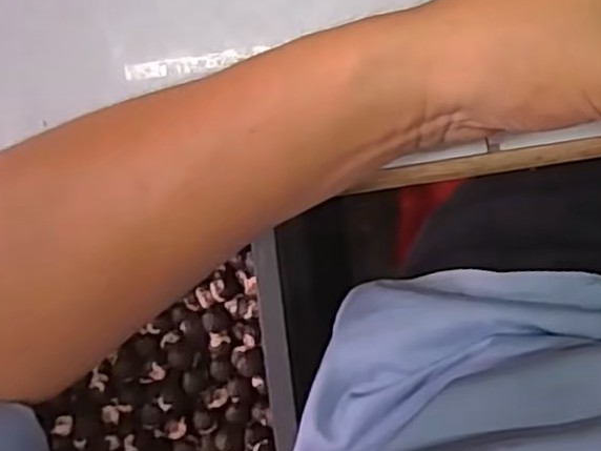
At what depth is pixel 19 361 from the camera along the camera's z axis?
0.285 metres

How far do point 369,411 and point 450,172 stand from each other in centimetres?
20.7

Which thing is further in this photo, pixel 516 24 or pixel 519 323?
pixel 519 323

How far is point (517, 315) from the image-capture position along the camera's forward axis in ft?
1.359

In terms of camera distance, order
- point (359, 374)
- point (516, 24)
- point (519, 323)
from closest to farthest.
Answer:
point (516, 24)
point (519, 323)
point (359, 374)

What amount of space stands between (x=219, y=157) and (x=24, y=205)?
6.7cm

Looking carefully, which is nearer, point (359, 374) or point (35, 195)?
point (35, 195)

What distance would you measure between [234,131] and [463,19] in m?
0.088

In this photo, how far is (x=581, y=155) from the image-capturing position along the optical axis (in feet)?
0.978

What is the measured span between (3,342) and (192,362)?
1.524 ft

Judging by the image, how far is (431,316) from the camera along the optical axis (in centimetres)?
42.8

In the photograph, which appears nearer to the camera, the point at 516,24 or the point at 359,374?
the point at 516,24

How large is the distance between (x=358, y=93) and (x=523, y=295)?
0.829ft

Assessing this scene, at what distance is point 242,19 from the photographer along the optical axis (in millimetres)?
303

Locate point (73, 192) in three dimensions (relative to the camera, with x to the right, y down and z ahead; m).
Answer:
(-0.076, -0.013, 0.259)

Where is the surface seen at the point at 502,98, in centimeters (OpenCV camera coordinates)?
(6.7, -4.2, 21.8)

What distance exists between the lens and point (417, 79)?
22.4 cm

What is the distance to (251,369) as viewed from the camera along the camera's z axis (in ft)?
2.286

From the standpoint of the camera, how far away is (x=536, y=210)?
448 millimetres

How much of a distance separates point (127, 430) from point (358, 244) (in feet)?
1.339

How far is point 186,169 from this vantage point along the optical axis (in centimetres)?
25.1

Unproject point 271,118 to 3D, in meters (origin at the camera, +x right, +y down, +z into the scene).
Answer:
(-0.009, -0.037, 0.241)

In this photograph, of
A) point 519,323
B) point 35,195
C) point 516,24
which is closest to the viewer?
point 516,24
